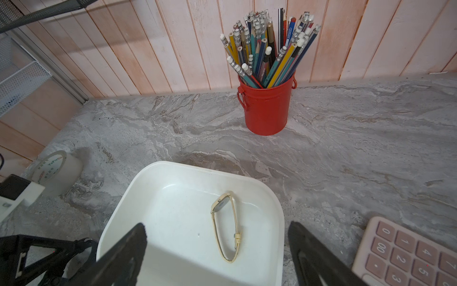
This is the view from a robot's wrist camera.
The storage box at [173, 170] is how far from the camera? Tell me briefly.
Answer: Its depth is about 29.6 centimeters.
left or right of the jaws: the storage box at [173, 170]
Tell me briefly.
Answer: Confirmed: left.
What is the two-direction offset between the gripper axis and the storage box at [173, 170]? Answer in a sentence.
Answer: The gripper should go 8.7 centimeters to the left and 9.0 centimeters down.
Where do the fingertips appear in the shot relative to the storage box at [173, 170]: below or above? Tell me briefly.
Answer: The fingertips appear below the storage box at [173, 170] in the shot.
